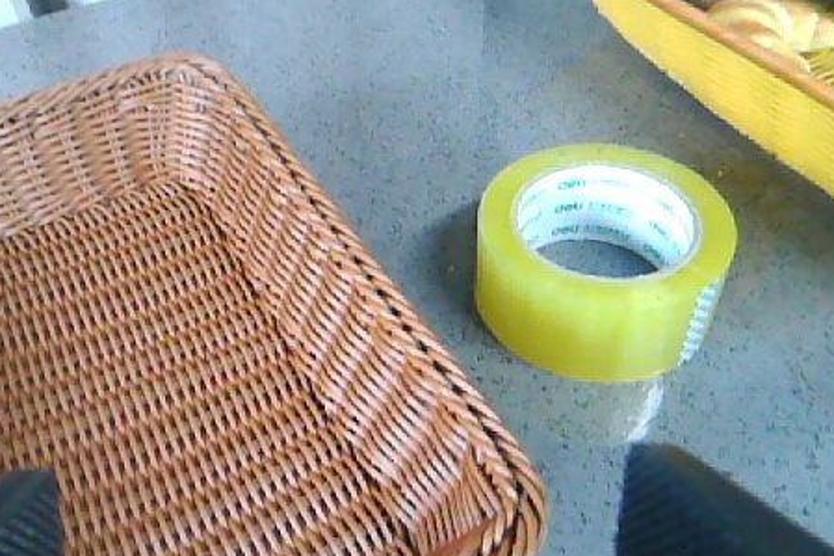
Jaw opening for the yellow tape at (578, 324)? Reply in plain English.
I'd put it at 104 millimeters.
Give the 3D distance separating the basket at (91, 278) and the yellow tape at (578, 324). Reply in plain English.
I get 236 millimeters.
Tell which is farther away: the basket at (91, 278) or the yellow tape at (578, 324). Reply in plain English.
The basket is deeper.
